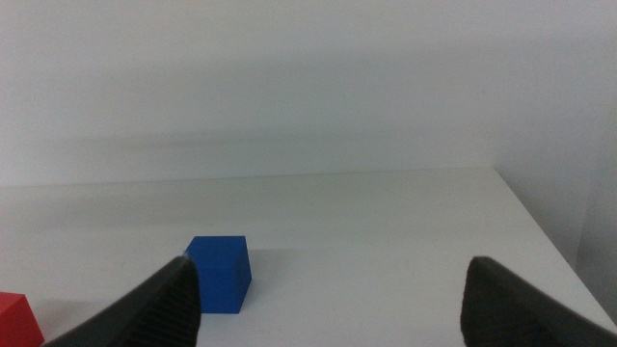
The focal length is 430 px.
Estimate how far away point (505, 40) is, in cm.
56.3
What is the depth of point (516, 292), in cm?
9.3
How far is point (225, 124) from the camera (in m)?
0.637
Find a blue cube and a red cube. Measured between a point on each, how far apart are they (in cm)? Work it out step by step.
Blue cube: at (219, 273), depth ≈ 37.3 cm
Red cube: at (17, 318), depth ≈ 34.4 cm
Gap in the image plane ≈ 15.7 cm
Depth gap = 37.3 - 34.4 = 2.9 cm
Distance = √(gap in the image plane² + depth gap²) = √(15.7² + 2.9²) = 16.0 cm
